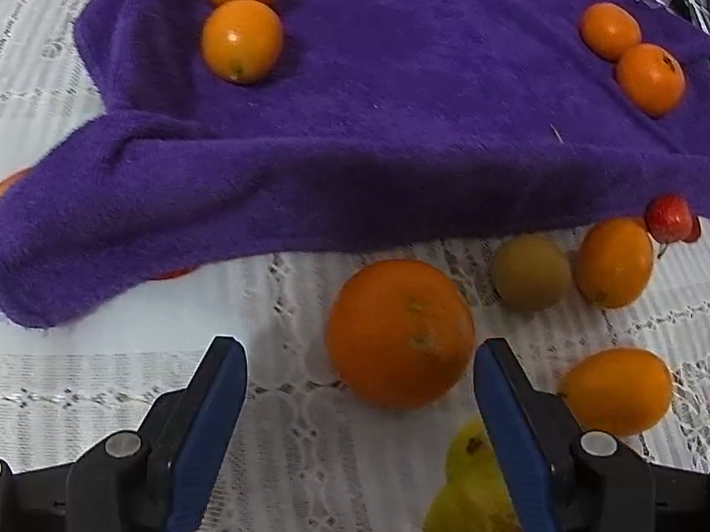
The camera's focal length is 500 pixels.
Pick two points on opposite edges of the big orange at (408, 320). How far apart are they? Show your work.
Physical size ≈ 4.1 cm
Endpoints: (358, 397), (441, 272)
Size in the image = √((441 − 358)² + (397 − 272)²) = 150 px
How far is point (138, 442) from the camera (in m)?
0.073
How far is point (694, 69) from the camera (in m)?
0.263
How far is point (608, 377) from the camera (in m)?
0.139
